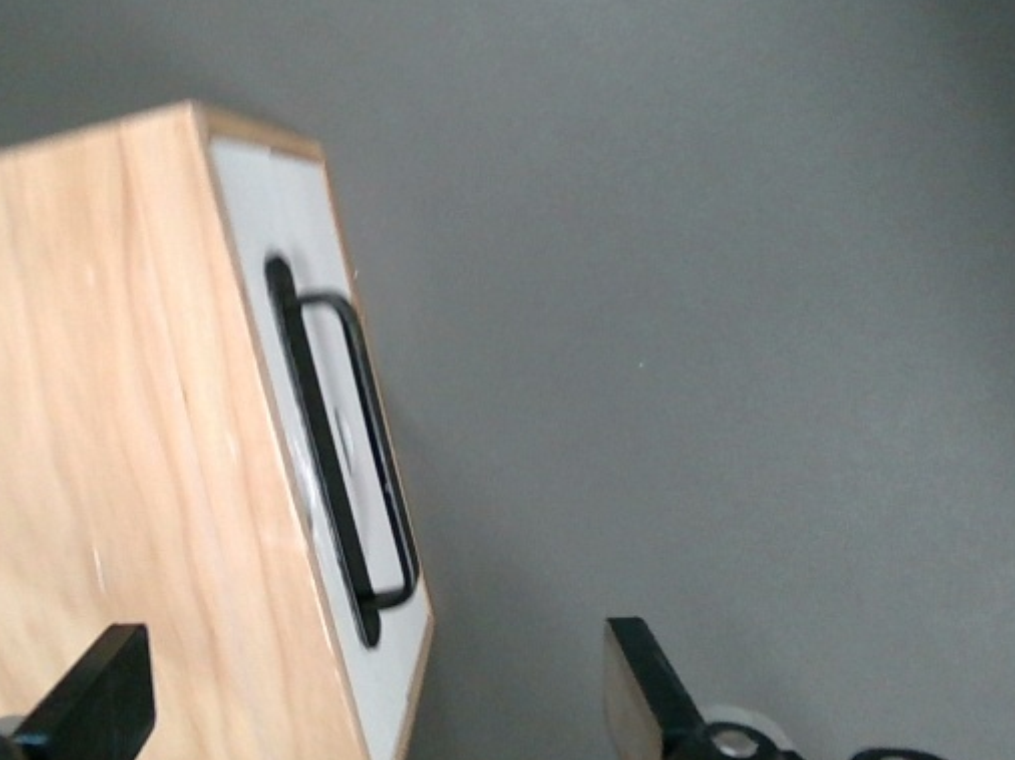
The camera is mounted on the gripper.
Operator: In terms of width, is the black bar handle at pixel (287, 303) smaller than 9 centimeters?
Robot: Yes
Operator: Is the drawer at pixel (51, 440) found to the left or right of the black bar handle in this wrist-cam image?
Robot: Left
Operator: To land on the black bar handle, should the drawer at pixel (51, 440) move up or down on screen?
Robot: Up
